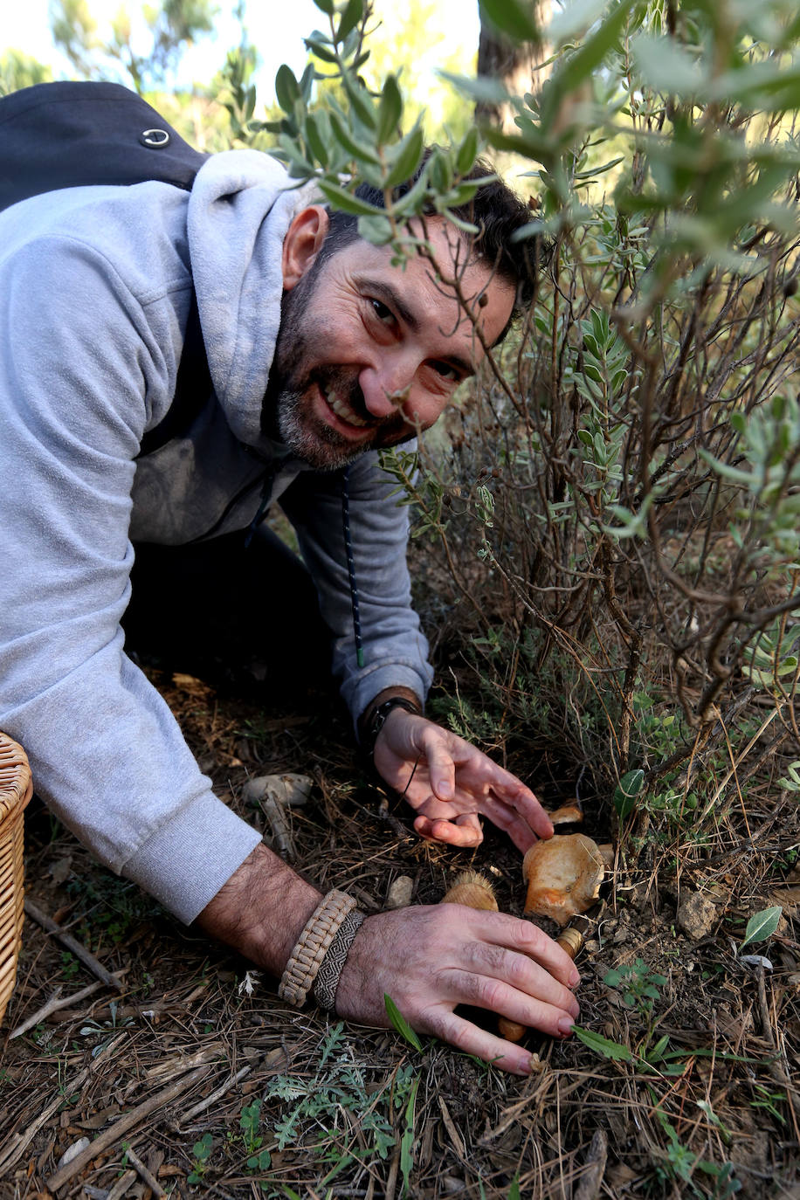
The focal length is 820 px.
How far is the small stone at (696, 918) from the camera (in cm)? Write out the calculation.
Edges: (696, 891), (696, 939)
True size ≈ 2.9 cm
Size in the image = 939 − 891 = 48 px
Depth = focal length × true size ÷ size in the image = 820 × 2.9 ÷ 48 = 49.5 cm
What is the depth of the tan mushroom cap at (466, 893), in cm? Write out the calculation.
Edges: (443, 897), (498, 907)
True size ≈ 3.6 cm
Size in the image = √((498 − 443)² + (907 − 897)²) = 56 px
Depth = focal length × true size ÷ size in the image = 820 × 3.6 ÷ 56 = 52.7 cm
